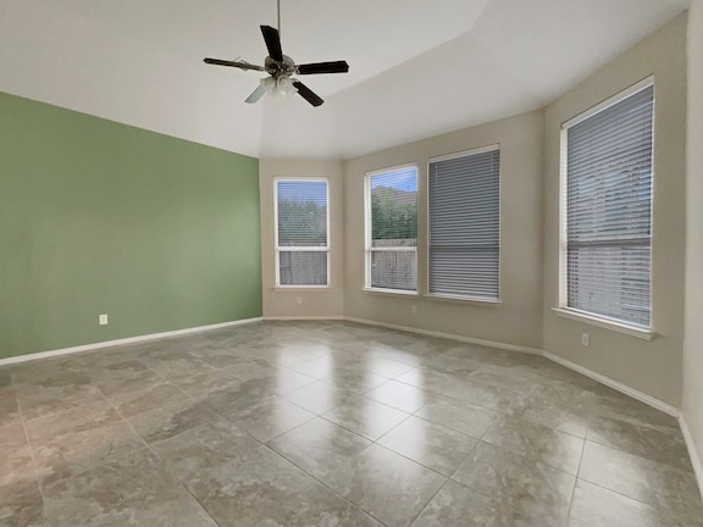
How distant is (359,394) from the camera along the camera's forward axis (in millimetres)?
2645

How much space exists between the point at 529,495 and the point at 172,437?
2.08 metres

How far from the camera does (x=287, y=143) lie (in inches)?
202

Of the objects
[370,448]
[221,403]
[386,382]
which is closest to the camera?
[370,448]

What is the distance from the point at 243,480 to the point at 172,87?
14.1 ft

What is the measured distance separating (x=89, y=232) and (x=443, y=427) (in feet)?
14.8

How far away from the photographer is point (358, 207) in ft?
17.6

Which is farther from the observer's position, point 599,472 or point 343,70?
point 343,70

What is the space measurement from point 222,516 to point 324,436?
77cm

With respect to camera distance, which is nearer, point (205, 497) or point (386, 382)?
point (205, 497)

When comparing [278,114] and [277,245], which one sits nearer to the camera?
[278,114]

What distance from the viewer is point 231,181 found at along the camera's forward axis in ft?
16.9

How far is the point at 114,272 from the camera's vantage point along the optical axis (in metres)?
3.96

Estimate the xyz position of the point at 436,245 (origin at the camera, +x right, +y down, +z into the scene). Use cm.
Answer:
(122, -25, 460)

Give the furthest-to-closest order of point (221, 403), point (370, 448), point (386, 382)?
point (386, 382) → point (221, 403) → point (370, 448)

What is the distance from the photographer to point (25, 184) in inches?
130

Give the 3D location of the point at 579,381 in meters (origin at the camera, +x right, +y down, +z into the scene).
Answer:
(2.10, 1.10, 2.98)

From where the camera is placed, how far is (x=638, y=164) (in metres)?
2.67

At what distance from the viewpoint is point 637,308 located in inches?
105

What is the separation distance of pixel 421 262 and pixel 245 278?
9.74 ft

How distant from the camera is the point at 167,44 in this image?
3.16 m

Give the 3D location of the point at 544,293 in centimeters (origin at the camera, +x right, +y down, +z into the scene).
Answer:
(221, 35, 369)

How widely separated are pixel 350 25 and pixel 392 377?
11.1 feet
